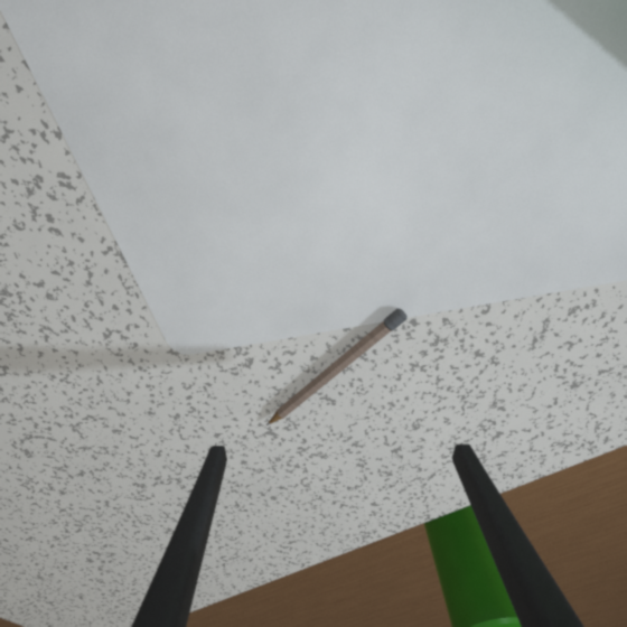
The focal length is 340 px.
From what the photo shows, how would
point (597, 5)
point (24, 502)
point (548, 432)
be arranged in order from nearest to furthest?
1. point (597, 5)
2. point (548, 432)
3. point (24, 502)

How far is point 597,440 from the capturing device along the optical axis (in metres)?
0.219

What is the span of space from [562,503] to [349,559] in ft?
3.553

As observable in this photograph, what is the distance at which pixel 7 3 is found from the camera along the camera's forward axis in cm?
11.5

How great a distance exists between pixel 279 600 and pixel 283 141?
2.662 meters

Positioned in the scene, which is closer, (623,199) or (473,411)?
(623,199)

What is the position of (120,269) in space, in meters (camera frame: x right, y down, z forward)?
(-0.091, -0.021, 0.162)

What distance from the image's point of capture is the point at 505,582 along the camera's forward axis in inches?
3.64

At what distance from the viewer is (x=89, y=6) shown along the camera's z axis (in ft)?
0.378

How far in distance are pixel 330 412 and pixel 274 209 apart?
123 mm

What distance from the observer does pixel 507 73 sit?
4.88 inches

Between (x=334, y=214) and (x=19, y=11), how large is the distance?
12.7cm

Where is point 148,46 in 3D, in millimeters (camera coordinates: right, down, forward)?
(-58, -93, 120)

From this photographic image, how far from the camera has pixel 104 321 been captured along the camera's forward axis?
0.579 ft

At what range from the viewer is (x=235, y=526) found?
0.879 ft

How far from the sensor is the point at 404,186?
0.143 meters
